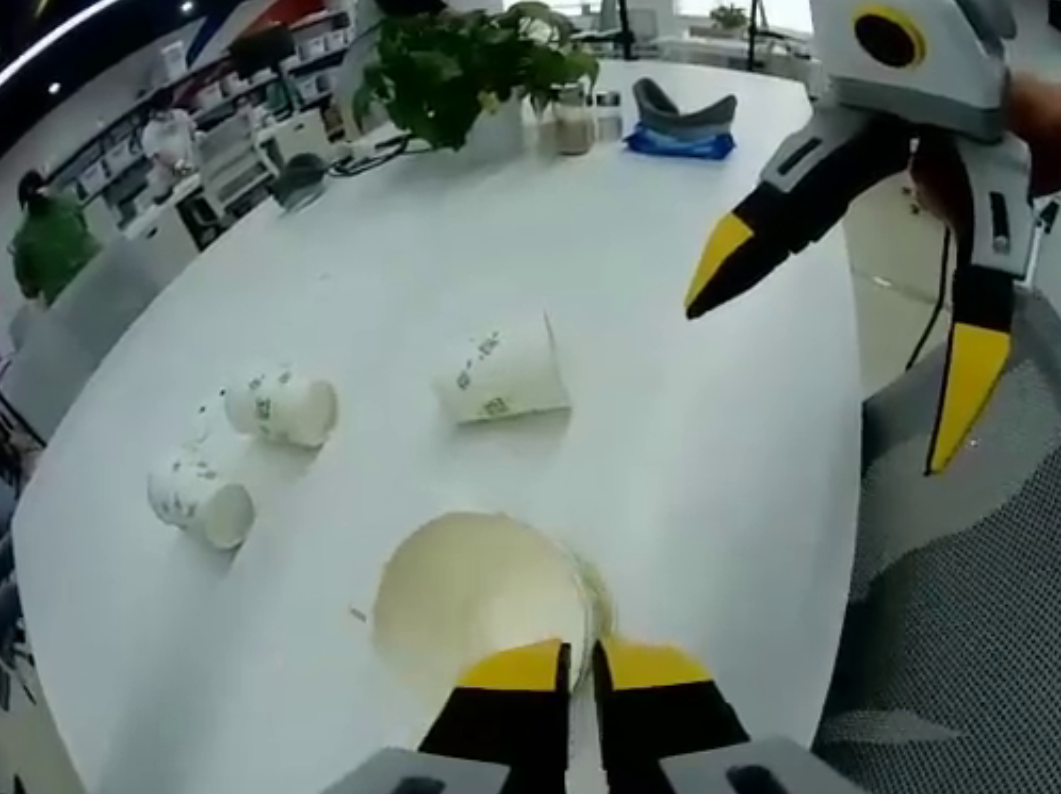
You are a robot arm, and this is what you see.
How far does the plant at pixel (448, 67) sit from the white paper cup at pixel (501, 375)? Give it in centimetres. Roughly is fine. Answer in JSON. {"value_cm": 53}
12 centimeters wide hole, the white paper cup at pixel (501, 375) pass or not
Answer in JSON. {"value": true}
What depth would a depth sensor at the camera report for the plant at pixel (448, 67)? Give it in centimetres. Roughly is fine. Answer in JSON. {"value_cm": 46}
